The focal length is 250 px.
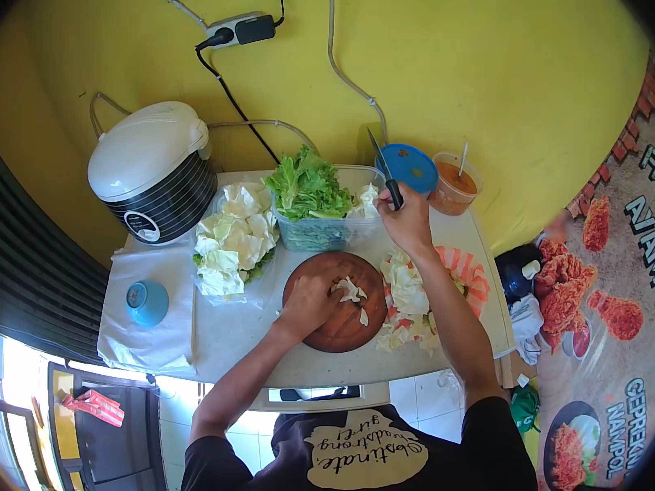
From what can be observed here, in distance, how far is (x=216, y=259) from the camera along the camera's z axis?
1.264ft

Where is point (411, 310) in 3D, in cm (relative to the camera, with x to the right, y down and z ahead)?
(15.0, 11.5, 42.1)

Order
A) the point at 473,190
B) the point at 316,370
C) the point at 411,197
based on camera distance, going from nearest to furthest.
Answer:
the point at 411,197, the point at 316,370, the point at 473,190

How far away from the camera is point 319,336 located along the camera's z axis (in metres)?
0.41

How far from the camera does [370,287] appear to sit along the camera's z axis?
0.45 m

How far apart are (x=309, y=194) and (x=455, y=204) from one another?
1.236ft

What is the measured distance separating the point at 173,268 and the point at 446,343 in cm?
53.8

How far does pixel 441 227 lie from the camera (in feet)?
2.02

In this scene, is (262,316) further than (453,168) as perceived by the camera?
No

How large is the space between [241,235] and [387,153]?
1.219ft

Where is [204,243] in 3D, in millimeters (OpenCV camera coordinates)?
(-221, -3, 413)

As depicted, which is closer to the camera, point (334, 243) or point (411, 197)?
point (411, 197)

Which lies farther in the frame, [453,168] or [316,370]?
[453,168]

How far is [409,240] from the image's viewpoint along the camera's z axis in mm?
357

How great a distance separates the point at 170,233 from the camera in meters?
0.44

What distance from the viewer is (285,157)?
412 mm

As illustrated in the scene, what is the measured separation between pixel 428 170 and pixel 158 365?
70.0cm

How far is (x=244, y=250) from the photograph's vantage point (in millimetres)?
407

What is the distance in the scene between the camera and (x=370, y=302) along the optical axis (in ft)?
1.43

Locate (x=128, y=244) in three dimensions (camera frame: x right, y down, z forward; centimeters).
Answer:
(-48.9, 0.0, 47.7)

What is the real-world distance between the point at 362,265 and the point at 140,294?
43.2 cm

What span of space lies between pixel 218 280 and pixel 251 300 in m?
0.08

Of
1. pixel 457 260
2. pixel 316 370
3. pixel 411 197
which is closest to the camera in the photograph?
pixel 411 197
